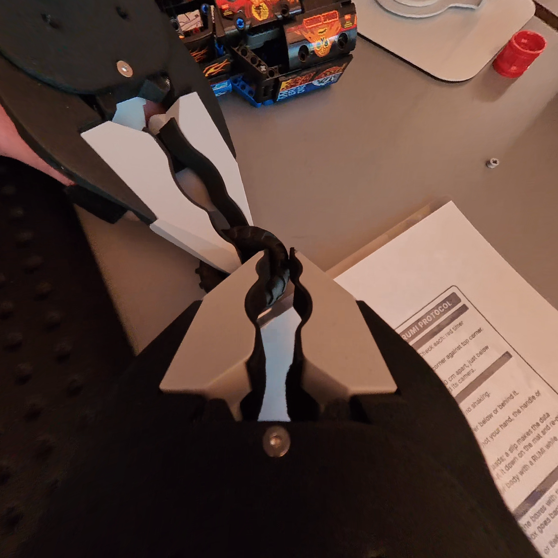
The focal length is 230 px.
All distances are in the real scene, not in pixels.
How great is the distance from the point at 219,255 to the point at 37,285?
124mm

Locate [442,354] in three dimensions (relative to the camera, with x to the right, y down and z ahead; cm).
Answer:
(10.9, 5.1, 15.7)

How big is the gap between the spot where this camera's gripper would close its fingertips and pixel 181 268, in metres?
0.079

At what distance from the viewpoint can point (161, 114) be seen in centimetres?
13.3

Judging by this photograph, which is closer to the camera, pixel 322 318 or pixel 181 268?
pixel 322 318

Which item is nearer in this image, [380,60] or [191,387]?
[191,387]

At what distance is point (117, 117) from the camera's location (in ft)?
0.379

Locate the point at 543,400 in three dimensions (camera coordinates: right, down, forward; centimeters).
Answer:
(16.8, 7.7, 14.9)

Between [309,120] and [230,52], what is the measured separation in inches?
3.15

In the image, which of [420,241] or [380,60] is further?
[380,60]

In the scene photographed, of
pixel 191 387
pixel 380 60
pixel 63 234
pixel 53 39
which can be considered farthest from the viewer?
pixel 380 60

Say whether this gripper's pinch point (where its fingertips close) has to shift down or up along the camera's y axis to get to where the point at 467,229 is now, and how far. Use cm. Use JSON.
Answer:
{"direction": "up", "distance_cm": 2.4}

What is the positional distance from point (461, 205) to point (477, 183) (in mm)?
27

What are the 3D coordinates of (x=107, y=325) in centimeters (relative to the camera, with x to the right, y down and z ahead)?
(-11.3, 3.1, 15.4)

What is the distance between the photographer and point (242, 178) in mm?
199

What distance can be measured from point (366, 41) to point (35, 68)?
0.296m

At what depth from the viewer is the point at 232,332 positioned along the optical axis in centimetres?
8.0

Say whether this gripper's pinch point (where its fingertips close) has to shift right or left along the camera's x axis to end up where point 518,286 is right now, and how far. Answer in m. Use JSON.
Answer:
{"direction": "right", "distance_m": 0.173}

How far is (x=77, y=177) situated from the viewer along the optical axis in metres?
0.095

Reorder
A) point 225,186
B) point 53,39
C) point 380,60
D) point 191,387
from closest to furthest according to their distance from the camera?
point 191,387 → point 53,39 → point 225,186 → point 380,60

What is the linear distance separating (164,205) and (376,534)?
0.430 feet

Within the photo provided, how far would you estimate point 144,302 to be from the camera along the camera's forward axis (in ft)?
0.556

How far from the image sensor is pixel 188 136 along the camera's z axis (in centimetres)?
12.6

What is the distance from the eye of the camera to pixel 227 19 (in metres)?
0.156

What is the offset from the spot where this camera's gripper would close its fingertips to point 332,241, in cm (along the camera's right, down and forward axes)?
(4.1, -1.5, 3.0)

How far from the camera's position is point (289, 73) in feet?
0.602

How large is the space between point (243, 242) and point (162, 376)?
9.3cm
